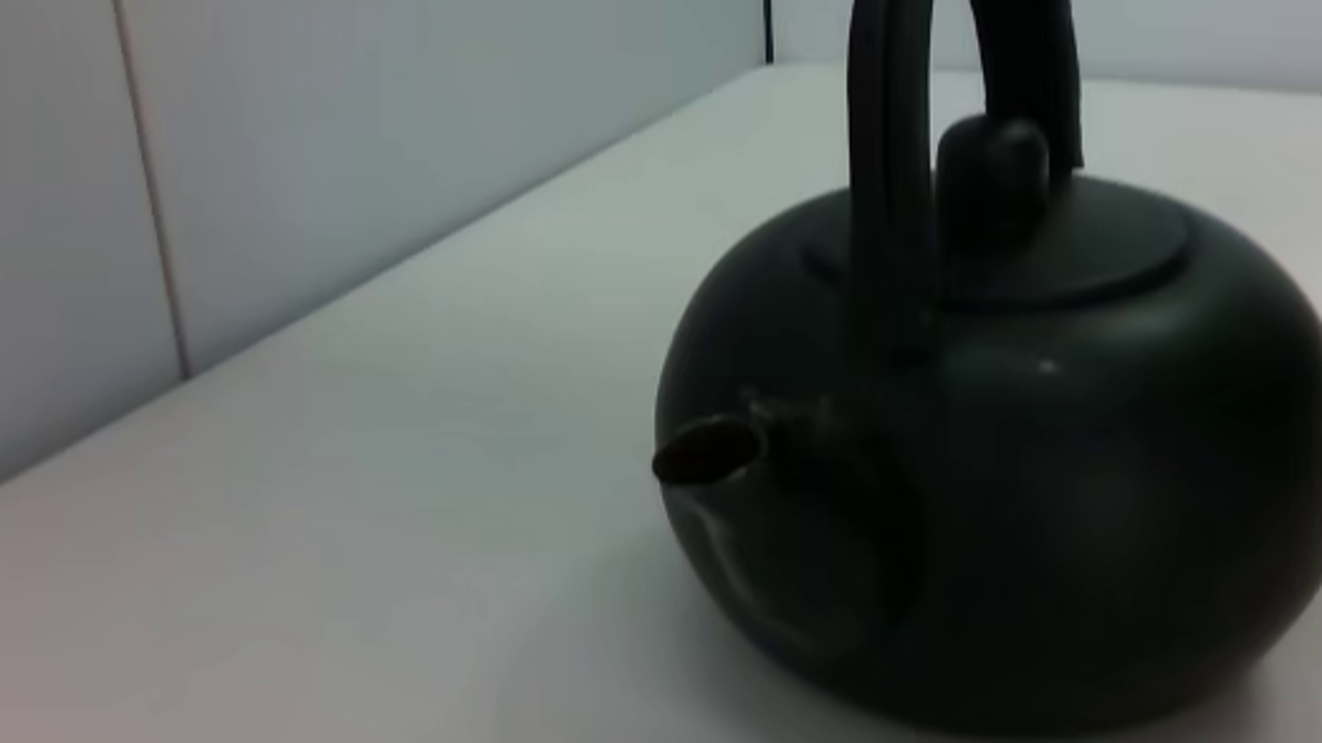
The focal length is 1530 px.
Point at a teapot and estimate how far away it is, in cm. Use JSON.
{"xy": [1004, 463], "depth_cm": 25.9}
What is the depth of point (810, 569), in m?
0.249
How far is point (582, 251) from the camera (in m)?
0.562
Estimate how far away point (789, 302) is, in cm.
29.0
